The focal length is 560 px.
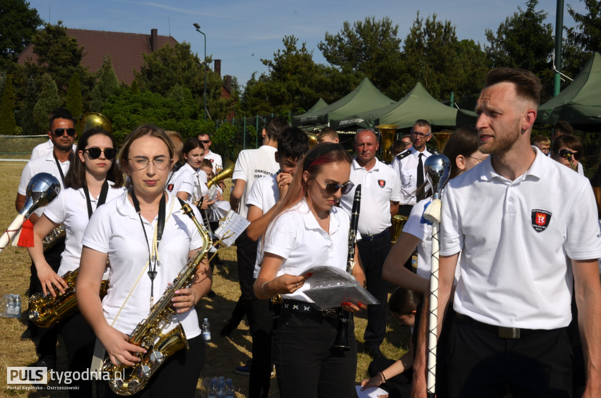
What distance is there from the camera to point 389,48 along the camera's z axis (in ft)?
141

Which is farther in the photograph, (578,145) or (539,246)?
(578,145)

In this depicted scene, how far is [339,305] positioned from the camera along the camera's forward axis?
2.94 metres

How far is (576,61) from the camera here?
21.5 m

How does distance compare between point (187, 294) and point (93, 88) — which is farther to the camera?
point (93, 88)

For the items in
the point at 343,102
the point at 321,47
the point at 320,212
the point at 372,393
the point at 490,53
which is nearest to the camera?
the point at 320,212

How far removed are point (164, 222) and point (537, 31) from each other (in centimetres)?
2648

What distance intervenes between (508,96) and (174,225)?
1.80 metres

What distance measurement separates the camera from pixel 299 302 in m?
3.09

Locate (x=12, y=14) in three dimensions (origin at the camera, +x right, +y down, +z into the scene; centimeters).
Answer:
(-3770, -2409, 7306)

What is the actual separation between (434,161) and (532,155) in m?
0.46

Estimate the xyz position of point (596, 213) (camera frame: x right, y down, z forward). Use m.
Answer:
(1.35, 0.07, 2.55)

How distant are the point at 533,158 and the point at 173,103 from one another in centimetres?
3676

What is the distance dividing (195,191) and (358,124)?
10276 mm

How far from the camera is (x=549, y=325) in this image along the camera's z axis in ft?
8.39

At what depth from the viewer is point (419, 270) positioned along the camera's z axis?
149 inches

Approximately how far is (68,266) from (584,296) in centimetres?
316

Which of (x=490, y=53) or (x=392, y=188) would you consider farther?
(x=490, y=53)

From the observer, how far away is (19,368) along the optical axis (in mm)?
5457

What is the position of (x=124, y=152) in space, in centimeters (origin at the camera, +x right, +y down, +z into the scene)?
(-97, -25, 308)

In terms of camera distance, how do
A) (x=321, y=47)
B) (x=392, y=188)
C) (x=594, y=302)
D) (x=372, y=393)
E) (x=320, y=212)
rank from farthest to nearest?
(x=321, y=47) > (x=392, y=188) > (x=372, y=393) > (x=320, y=212) > (x=594, y=302)

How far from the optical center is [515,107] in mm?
2629

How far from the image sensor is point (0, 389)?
16.7 ft
